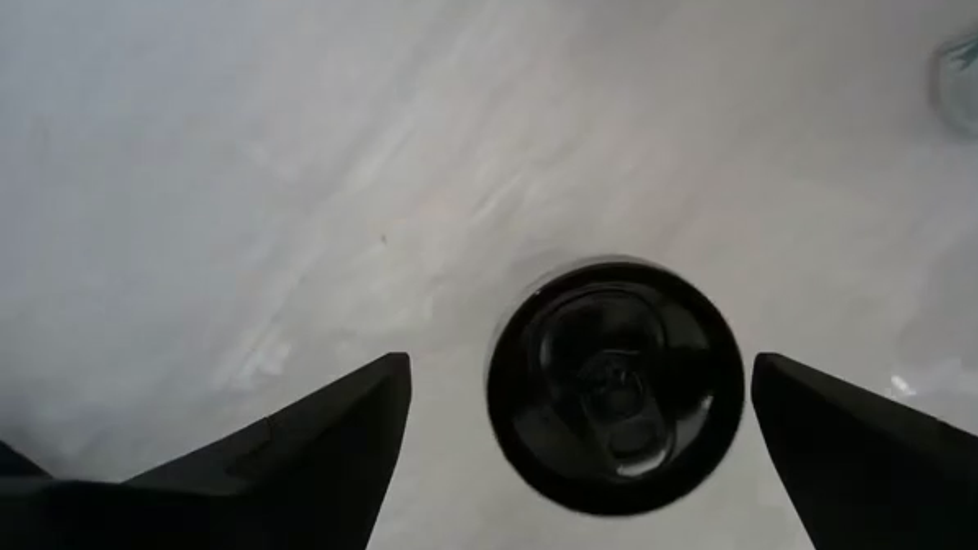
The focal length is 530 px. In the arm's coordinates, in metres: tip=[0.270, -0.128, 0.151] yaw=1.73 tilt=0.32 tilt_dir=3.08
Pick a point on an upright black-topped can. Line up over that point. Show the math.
Upright black-topped can: at (615, 388)
Going straight down, the gripper lands at: (576, 372)
Offset right in the image ≈ 0.008 m
Offset up in the image ≈ -0.003 m
Image right, in the arm's axes = (cos(yaw), sin(yaw)) = (cos(1.73), sin(1.73)) = (-0.159, 0.987)
Image up, in the arm's axes = (-sin(yaw), cos(yaw)) = (-0.987, -0.159)
Move = offset right × image right + offset up × image up = 0.008 × (-0.159, 0.987) + (-0.003) × (-0.987, -0.159) = (0.002, 0.008) m
New position = tip + move = (0.270, -0.128) + (0.002, 0.008) = (0.272, -0.120) m
Length of the move = √(0.002² + 0.008²) = 0.008 m
Lined up already (within 0.02 m)? 0.008 < 0.02, so yes
